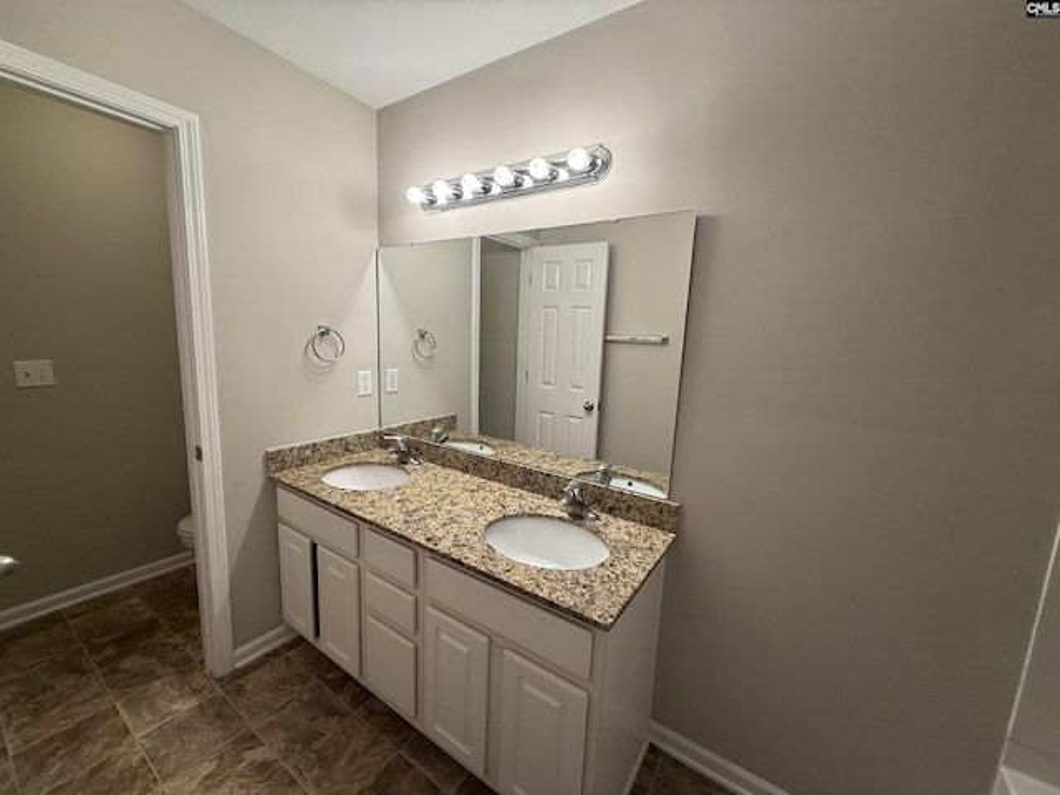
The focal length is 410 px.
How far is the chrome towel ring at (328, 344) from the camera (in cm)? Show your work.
Endpoints: (311, 335), (343, 357)
Real size ≈ 17.3 cm
Apparent size = √((343 - 311)² + (357 - 335)²) = 39 px
Distance = focal length · real size / apparent size = 410 · 17.3 / 39 = 181.9 cm
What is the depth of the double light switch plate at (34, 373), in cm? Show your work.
Endpoints: (14, 373), (54, 373)
Real size ≈ 18.0 cm
Apparent size = 54 - 14 = 40 px
Distance = focal length · real size / apparent size = 410 · 18.0 / 40 = 184.5 cm
